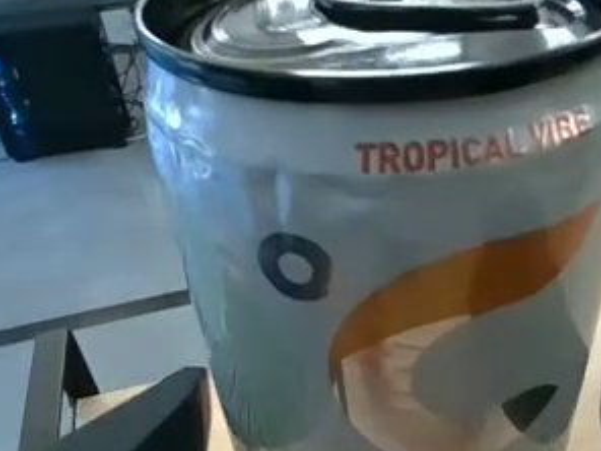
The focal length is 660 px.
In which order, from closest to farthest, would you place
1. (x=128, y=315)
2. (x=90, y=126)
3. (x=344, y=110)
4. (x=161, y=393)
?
(x=344, y=110), (x=161, y=393), (x=128, y=315), (x=90, y=126)

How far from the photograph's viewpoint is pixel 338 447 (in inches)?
3.43

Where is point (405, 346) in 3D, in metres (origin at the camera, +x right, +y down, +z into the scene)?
(0.012, 0.014, 0.075)

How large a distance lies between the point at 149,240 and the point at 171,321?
43.6 centimetres

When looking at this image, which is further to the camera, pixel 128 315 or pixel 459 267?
pixel 128 315

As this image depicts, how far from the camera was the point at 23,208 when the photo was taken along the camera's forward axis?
7.921 ft

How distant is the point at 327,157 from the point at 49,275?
6.985 ft

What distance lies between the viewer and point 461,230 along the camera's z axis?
0.221ft

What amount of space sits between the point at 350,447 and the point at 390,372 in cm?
1.6

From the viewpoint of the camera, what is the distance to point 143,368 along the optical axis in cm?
165.3

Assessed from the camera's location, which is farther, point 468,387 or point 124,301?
point 124,301

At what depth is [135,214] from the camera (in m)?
2.295

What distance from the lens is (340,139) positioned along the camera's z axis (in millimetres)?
65

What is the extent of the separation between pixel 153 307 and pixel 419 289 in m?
1.847

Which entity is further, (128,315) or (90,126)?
(90,126)

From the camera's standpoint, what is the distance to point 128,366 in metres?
1.666

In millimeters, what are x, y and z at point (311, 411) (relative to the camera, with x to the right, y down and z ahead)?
(2, 25, 85)

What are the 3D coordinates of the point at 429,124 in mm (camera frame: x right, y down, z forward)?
(12, -10, 64)

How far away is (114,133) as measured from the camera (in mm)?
2766

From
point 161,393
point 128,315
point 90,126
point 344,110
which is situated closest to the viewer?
point 344,110

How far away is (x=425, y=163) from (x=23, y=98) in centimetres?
283.2

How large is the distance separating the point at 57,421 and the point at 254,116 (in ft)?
0.559

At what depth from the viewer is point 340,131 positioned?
0.211 ft
